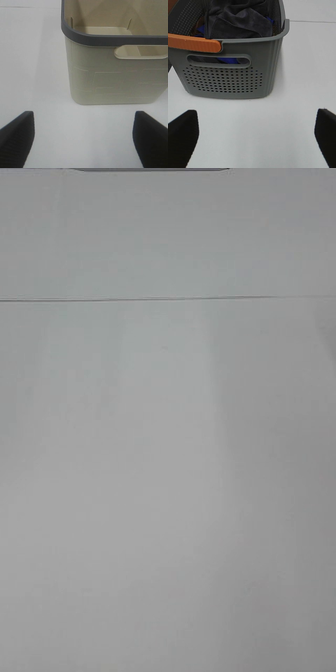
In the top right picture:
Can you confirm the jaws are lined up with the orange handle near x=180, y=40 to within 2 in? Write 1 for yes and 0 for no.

0

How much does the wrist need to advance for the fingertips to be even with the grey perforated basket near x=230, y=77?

Around 23.8 cm forward.

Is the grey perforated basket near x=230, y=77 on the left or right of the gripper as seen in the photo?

Should be left.

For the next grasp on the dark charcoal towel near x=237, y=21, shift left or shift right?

Left, I think.

